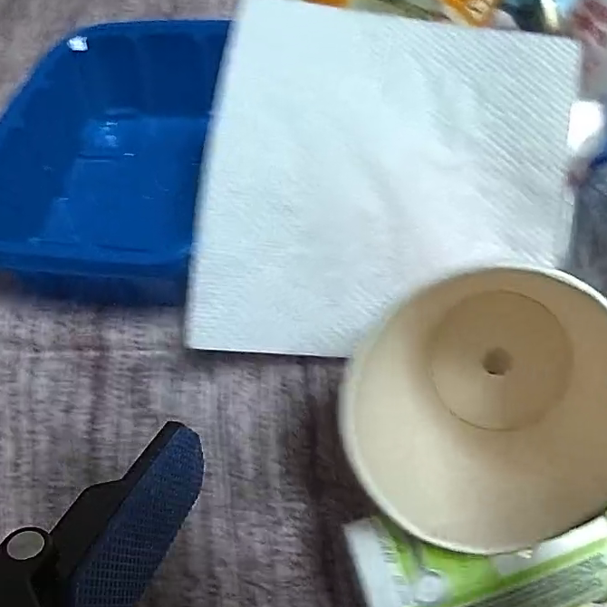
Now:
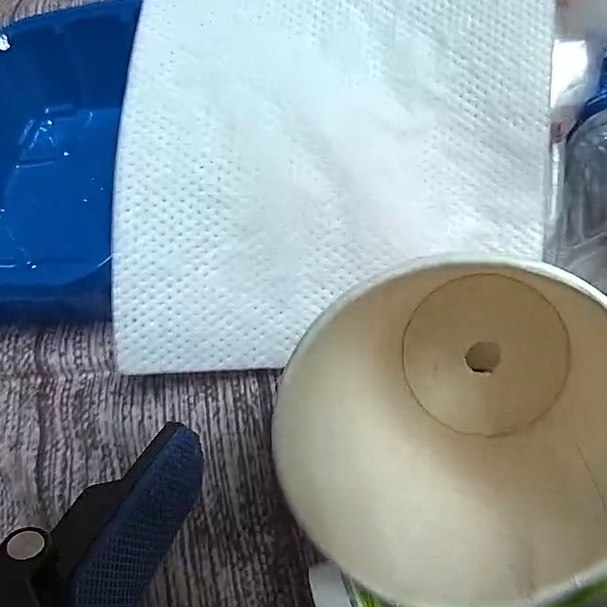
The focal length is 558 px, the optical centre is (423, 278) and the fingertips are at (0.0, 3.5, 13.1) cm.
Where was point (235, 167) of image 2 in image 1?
[306, 183]
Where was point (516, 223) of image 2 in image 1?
[532, 251]
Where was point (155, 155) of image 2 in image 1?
[240, 166]
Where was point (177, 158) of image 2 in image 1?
[258, 171]
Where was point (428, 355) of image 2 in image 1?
[450, 357]
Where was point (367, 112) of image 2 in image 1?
[417, 149]
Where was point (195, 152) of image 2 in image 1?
[274, 168]
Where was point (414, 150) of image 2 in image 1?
[453, 184]
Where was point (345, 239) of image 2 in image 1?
[392, 253]
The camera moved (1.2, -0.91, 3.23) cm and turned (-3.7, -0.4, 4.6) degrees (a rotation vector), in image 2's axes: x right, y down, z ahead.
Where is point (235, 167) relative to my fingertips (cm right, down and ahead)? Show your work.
Same point in image 1: (306, 183)
Lens distortion: too large to triangulate
Depth ≈ 15.0 cm
Right of the camera ≈ -5.3 cm
Down from the camera ≈ -3.2 cm
From the fingertips = (right, down, depth) - fingertips = (-5.3, -3.2, 15.0) - (0.0, 3.5, 13.1) = (-5.3, -6.7, 1.9) cm
Between the fingers? no
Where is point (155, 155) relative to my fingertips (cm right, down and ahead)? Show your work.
Same point in image 1: (240, 166)
Lens distortion: too large to triangulate
Depth ≈ 14.0 cm
Right of the camera ≈ -7.5 cm
Down from the camera ≈ -3.4 cm
From the fingertips = (right, down, depth) - fingertips = (-7.5, -3.4, 14.0) - (0.0, 3.5, 13.1) = (-7.5, -6.9, 0.9) cm
Between the fingers? no
